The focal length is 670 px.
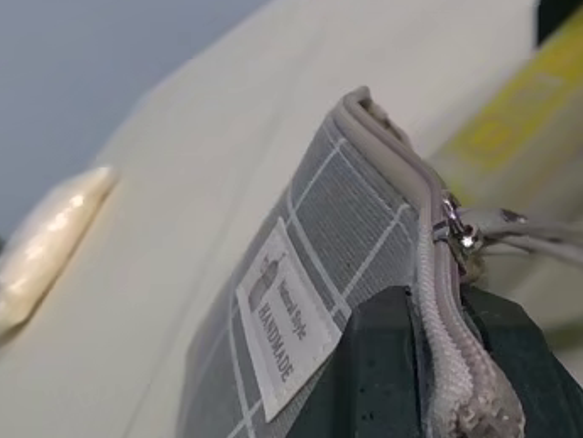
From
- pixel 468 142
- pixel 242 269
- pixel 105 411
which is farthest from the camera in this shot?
pixel 105 411

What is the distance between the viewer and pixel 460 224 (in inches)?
3.97

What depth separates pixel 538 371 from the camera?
0.068 metres

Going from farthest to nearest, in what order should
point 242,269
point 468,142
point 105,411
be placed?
point 105,411
point 242,269
point 468,142

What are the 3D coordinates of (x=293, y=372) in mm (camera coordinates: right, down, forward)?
(0, 33, 143)

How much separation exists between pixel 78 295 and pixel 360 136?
0.371 m

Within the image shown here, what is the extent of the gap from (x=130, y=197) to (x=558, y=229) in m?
0.490

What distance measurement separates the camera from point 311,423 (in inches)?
2.73

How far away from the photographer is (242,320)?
18.0 centimetres

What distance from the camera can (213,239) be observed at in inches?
14.36

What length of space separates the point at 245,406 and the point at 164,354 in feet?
0.519

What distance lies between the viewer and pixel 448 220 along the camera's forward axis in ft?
0.325

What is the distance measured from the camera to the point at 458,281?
84mm

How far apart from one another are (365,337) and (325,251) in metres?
0.075

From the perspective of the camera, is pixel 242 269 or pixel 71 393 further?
pixel 71 393

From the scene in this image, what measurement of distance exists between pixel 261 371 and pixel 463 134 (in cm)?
7.6

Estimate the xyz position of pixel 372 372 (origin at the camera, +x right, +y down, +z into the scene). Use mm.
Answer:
(9, 16, 70)

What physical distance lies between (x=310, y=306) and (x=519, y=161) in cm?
5.8

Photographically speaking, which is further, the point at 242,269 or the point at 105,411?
the point at 105,411

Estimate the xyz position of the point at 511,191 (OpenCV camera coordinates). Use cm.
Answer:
(5.0, -0.6, 14.8)

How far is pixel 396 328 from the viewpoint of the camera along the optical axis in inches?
2.98

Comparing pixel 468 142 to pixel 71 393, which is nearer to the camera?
pixel 468 142

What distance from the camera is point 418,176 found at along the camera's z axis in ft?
0.387
